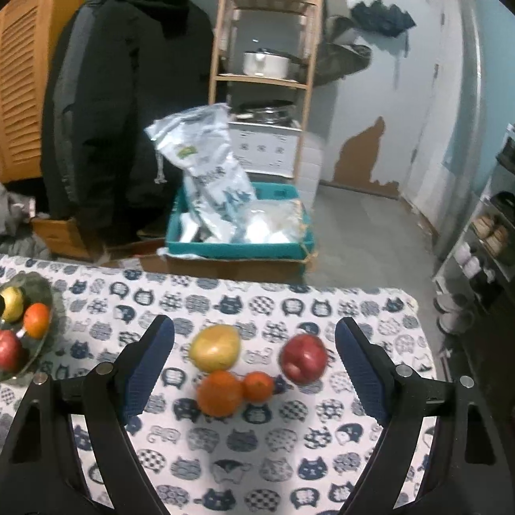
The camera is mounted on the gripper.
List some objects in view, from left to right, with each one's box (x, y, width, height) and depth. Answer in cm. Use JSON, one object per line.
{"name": "black jacket", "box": [42, 0, 171, 229], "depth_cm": 42.2}
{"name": "teal plastic bin", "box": [166, 182, 149, 78], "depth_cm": 74.4}
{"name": "yellow fruit", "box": [189, 324, 51, 48], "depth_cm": 29.7}
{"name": "orange fruit", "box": [196, 370, 47, 47], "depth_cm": 26.2}
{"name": "orange fruit", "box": [242, 372, 33, 31], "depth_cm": 28.7}
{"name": "red apple", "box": [279, 334, 49, 52], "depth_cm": 29.8}
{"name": "shoe", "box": [435, 294, 36, 19], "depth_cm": 86.2}

